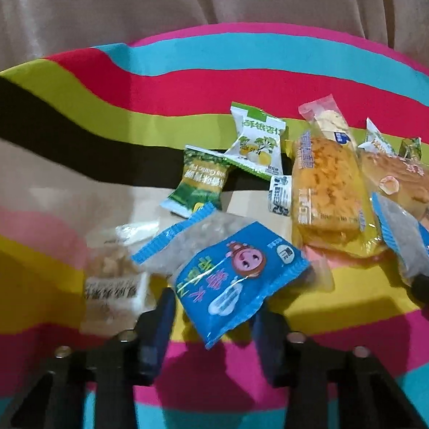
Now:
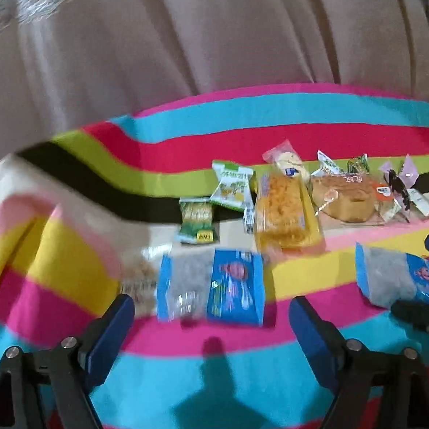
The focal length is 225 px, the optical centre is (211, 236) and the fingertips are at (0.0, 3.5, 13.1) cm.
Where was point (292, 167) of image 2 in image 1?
[340, 131]
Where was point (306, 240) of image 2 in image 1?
[361, 245]
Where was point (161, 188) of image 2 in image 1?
[156, 136]
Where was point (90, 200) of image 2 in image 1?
[43, 158]
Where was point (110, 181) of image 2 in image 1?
[81, 126]
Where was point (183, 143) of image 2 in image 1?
[192, 78]
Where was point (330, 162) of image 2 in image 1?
[381, 137]
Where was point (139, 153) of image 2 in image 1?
[129, 88]
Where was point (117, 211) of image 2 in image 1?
[86, 170]
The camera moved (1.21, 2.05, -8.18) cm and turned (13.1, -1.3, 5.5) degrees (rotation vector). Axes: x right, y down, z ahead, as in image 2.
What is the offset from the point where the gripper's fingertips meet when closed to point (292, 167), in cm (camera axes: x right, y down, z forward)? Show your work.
Same point in image 1: (340, 131)
Lens distortion: too large to triangulate
Estimated depth ≈ 28.6 cm
Right of the camera ≈ 11.2 cm
Down from the camera ≈ -9.5 cm
Offset = (right, down, depth) − fingertips = (11.2, -9.5, 28.6) − (0.0, 3.5, 13.1) = (11.2, -13.0, 15.5) cm
Between the fingers? no
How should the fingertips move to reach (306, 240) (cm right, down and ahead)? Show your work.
Same point in image 1: (361, 245)
Lens distortion: too large to triangulate
Estimated depth ≈ 20.4 cm
Right of the camera ≈ 9.2 cm
Down from the camera ≈ 0.4 cm
Offset = (right, down, depth) − fingertips = (9.2, 0.4, 20.4) − (0.0, 3.5, 13.1) = (9.2, -3.1, 7.3) cm
Between the fingers? no
